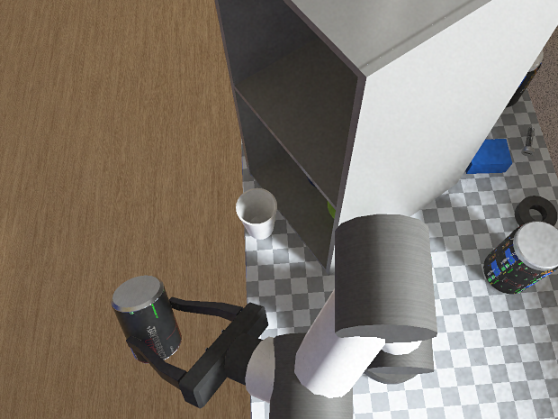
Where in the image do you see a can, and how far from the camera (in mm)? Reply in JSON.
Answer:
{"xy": [147, 315], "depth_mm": 683}

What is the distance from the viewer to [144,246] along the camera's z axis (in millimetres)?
1847

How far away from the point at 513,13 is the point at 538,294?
22.15 inches

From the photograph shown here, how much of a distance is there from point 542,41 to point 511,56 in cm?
6.4

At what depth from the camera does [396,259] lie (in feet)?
1.48

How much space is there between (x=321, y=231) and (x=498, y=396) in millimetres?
395

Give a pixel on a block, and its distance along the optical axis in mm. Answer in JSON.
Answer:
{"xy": [490, 158], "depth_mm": 927}

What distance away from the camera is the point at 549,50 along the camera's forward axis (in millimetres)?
1186

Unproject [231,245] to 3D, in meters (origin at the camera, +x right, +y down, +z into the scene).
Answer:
(-0.173, 0.132, 1.836)

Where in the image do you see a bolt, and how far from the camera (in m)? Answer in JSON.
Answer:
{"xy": [528, 143], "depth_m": 0.961}

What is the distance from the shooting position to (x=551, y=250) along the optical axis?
2.419 feet

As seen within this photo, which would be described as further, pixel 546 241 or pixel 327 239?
pixel 327 239

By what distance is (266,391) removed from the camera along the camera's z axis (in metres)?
0.58

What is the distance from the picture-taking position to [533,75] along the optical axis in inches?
36.43

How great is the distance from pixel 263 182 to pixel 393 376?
415 millimetres

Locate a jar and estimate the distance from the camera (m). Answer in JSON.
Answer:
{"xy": [525, 257], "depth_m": 0.735}

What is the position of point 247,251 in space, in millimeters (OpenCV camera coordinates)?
(-58, 77, 908)

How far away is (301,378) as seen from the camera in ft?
1.79

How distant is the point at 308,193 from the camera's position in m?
0.94

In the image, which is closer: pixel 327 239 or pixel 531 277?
pixel 531 277
